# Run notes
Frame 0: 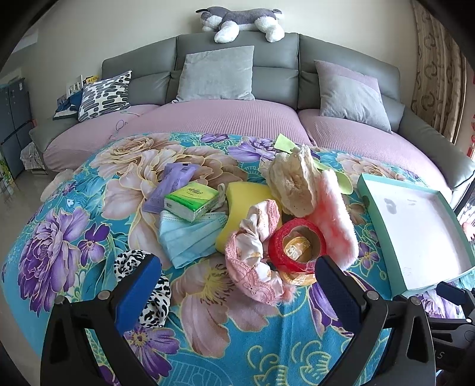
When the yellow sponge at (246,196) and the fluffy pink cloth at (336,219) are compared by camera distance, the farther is the yellow sponge.
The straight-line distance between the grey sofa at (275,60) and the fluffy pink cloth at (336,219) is 1061 millimeters.
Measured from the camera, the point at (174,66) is 914 millimeters away.
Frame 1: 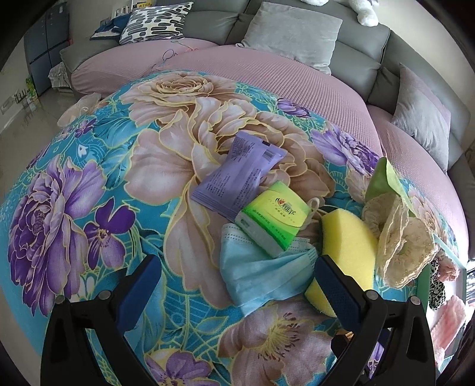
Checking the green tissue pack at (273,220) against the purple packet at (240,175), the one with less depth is the green tissue pack.
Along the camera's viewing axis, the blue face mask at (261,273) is 136 millimeters out.
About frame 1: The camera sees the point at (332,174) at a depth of 231 millimeters.
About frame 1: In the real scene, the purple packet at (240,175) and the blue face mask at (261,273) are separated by 93 millimeters, point to point.
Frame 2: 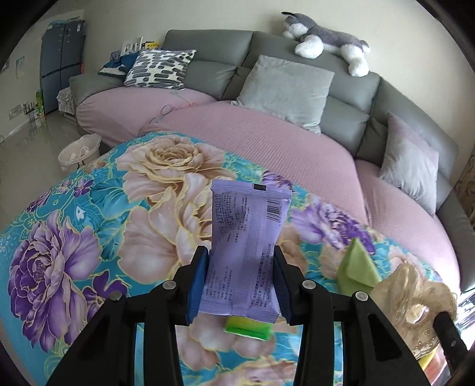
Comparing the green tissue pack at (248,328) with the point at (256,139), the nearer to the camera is the green tissue pack at (248,328).
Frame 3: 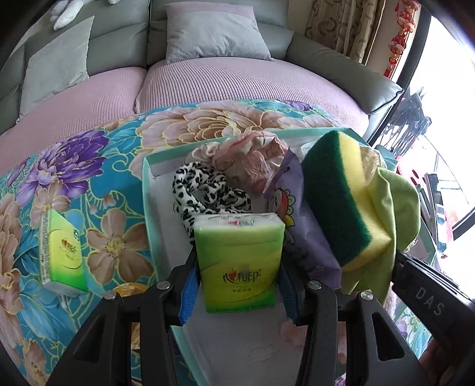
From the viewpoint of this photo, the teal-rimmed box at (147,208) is 127 millimeters away.
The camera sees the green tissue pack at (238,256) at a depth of 92 millimeters.
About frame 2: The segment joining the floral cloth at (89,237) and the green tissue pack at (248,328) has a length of 238 millimeters.
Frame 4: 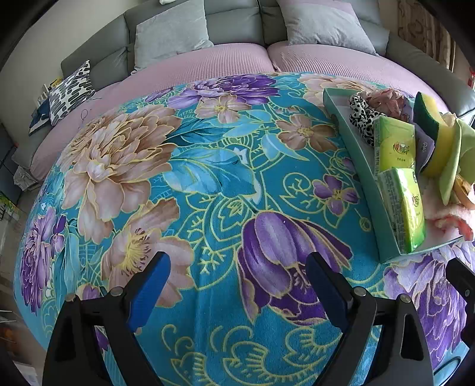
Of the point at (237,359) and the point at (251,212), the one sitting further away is the point at (251,212).
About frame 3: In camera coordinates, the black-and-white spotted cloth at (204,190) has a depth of 139 millimeters.
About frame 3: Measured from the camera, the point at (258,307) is 105 millimeters away.
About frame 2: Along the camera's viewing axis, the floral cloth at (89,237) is 194 millimeters out.
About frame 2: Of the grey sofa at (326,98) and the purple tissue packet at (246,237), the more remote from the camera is the grey sofa.
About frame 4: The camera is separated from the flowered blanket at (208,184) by 176 millimeters.
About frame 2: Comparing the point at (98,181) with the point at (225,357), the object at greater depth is the point at (98,181).
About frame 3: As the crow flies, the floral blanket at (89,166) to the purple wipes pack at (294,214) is 238 millimeters.
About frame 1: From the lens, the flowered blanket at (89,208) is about 154 millimeters away.
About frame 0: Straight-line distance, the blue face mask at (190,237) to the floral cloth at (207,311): 84 millimeters.
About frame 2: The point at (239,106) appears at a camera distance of 700 millimeters.
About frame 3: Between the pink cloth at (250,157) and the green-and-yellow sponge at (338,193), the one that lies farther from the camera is the pink cloth.
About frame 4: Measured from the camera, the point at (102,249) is 160 millimeters away.
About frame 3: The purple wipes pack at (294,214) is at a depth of 105 millimeters.
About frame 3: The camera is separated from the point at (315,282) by 77 millimeters.
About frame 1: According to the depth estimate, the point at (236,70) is 382 millimeters from the camera.
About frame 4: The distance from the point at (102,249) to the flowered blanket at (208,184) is 143 millimeters.
